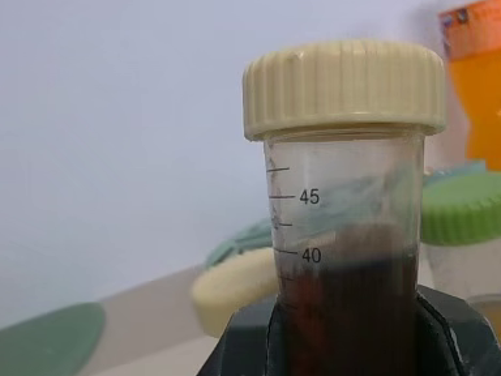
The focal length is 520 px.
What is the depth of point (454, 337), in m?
0.074
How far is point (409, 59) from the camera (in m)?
0.072
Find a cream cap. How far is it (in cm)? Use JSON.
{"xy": [345, 82], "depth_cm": 7.1}
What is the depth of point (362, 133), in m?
0.074
